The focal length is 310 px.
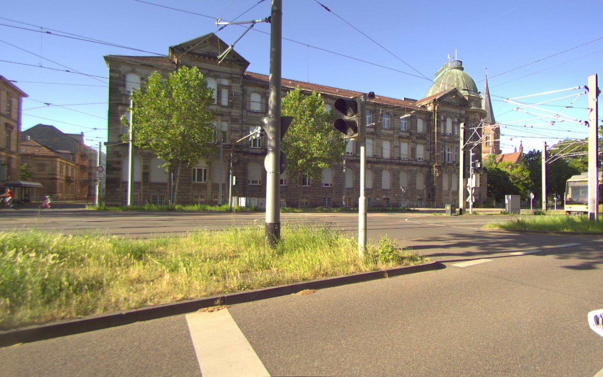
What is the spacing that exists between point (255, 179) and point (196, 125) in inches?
551

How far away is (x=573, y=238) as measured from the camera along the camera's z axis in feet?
34.9

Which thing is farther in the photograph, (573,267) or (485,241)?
(485,241)

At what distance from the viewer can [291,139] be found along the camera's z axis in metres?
33.8

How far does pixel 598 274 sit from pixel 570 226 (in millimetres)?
9499

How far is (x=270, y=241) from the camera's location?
702cm

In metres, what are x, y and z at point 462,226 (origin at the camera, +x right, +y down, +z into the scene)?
(6.98, 1.49, 13.59)

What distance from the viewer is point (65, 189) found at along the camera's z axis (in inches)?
2844

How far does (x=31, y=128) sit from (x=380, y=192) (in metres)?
84.9

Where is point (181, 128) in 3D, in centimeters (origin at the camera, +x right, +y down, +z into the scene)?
(-1170, -571, 2962)

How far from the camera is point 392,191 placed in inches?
1912

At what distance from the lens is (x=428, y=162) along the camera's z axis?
51.4 meters

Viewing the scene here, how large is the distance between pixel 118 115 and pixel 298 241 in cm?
3407

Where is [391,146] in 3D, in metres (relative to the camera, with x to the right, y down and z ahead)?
(13.89, -6.67, 48.85)

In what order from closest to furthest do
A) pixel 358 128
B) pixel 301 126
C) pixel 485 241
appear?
1. pixel 358 128
2. pixel 485 241
3. pixel 301 126

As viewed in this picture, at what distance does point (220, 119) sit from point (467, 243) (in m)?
33.1

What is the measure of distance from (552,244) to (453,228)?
373cm

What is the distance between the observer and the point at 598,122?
1860 cm

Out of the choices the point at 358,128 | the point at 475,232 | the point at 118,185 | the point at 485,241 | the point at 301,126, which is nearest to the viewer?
the point at 358,128

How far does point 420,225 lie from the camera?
13.1m

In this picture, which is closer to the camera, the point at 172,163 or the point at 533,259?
the point at 533,259

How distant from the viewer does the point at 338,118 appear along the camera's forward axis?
599 centimetres
